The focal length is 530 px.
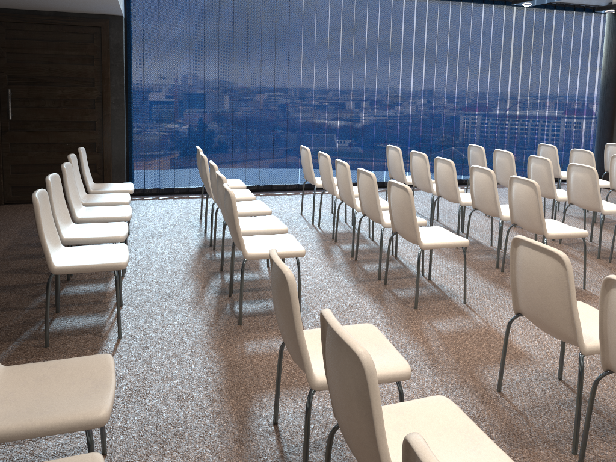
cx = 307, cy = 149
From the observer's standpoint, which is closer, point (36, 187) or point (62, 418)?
point (62, 418)

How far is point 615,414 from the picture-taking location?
262 cm

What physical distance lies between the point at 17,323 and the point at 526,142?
26.9 ft

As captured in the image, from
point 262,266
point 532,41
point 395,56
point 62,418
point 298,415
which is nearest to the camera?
point 62,418

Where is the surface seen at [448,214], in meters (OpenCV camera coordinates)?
(1.82, 0.84, 6.84)

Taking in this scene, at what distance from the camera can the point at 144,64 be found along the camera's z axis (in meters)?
7.20

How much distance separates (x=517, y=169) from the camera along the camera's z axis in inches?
362

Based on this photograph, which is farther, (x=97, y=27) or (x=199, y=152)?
(x=97, y=27)

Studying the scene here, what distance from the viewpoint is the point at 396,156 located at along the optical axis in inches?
256

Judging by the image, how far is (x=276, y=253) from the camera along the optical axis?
7.12ft

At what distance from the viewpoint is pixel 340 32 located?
8.02 m

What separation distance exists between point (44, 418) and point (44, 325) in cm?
191

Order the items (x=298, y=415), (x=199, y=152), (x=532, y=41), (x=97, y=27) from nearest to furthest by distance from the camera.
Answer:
(x=298, y=415) → (x=199, y=152) → (x=97, y=27) → (x=532, y=41)

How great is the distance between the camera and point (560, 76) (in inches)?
363

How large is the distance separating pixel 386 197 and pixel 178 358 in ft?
14.0

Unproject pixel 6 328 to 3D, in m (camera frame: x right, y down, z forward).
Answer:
(-1.93, 1.14, 3.38)

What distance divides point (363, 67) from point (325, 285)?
4.63m

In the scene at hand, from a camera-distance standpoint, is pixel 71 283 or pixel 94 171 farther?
pixel 94 171

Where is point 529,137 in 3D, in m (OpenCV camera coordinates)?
(3.86, -0.21, 9.20)

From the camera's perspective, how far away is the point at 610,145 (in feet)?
25.4

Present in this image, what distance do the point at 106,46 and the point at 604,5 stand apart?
8.21 metres

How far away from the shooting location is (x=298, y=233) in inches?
228

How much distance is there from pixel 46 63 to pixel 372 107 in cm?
464
